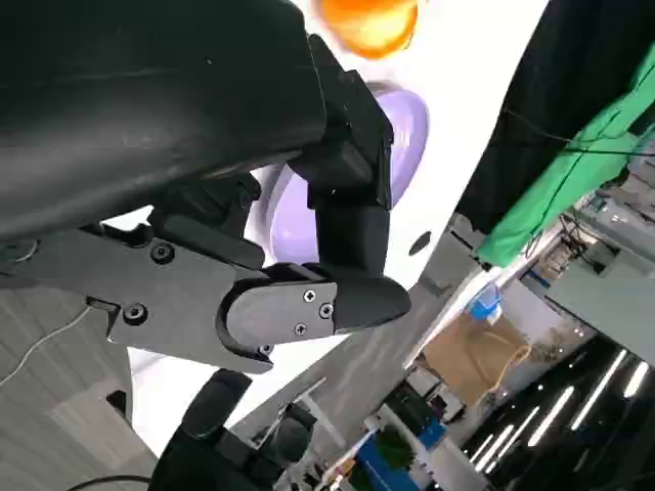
Between the plate located at [403, 134] and the orange bun located at [368, 23], the object deeper in the scene is the plate.
In this photo, of the surface at [263, 224] and the surface at [493, 409], the one closer to the camera is the surface at [263, 224].
From the viewpoint of this photo, the surface at [596, 85] is 0.62 m away.
Comparing how far the surface at [449, 319] and the surface at [581, 346] are from the camera, the farther is the surface at [581, 346].
